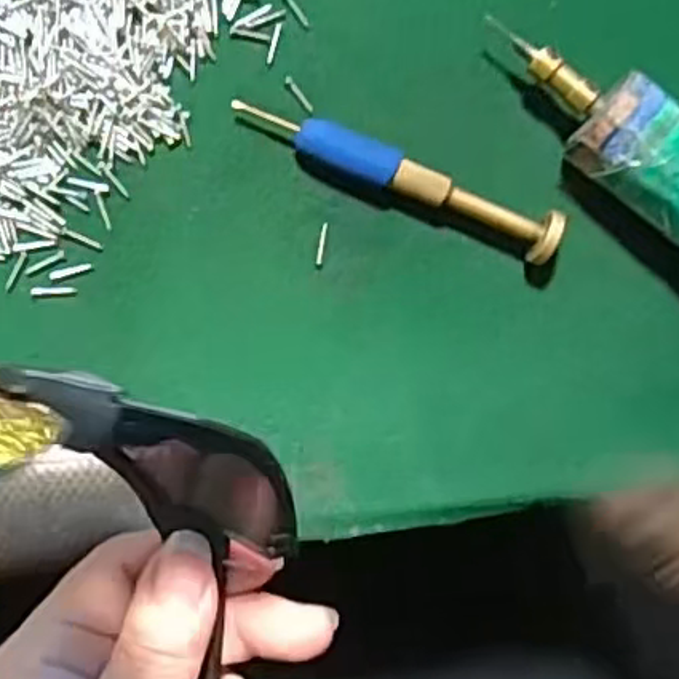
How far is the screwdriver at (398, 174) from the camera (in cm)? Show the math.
Opposite edges: (232, 112), (562, 242)
Real size across the line of sight ~ 10.1 cm
Size in the image = sqrt((562 - 232)**2 + (242 - 112)**2) = 355 px
Focal length ~ 920 px
Depth = focal length * real size / size in the image = 920 * 10.1 / 355 = 26.2 cm
